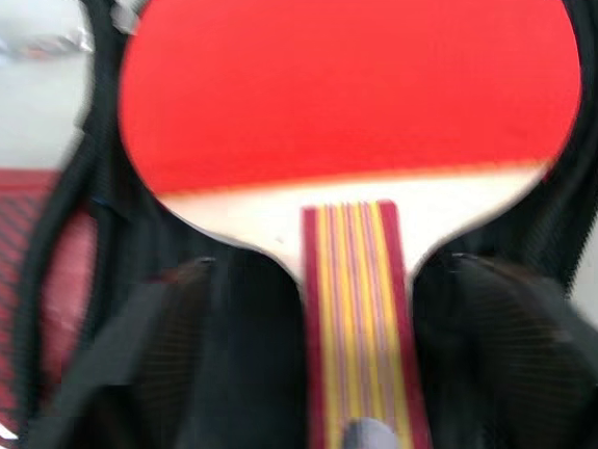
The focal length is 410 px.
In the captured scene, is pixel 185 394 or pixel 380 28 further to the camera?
pixel 380 28

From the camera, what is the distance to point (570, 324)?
70mm

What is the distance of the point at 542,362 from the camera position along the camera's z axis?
72 millimetres

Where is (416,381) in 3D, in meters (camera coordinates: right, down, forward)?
(0.027, 0.036, 0.094)

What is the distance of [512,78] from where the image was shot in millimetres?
130

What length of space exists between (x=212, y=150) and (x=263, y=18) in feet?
0.182

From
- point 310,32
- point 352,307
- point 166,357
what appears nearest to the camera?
point 166,357

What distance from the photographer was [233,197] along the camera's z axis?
0.128 meters

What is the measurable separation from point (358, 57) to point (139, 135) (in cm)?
7.8

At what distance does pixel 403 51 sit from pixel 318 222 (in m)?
0.065

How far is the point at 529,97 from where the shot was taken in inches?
5.04

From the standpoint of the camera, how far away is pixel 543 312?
73mm

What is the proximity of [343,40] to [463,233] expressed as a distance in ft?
0.252

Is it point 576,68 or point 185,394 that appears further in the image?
point 576,68

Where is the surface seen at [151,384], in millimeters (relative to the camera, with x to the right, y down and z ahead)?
(-24, 26, 66)

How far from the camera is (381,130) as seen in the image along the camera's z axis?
12.9 centimetres

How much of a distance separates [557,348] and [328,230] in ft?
0.209

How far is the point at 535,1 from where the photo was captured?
0.446 feet

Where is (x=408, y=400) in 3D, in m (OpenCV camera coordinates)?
(0.024, 0.040, 0.091)

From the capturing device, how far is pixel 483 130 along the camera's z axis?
0.409 feet

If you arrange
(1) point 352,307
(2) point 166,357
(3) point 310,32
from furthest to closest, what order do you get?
(3) point 310,32
(1) point 352,307
(2) point 166,357

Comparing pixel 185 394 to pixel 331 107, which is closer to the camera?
pixel 185 394

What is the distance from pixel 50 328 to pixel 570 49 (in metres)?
0.195
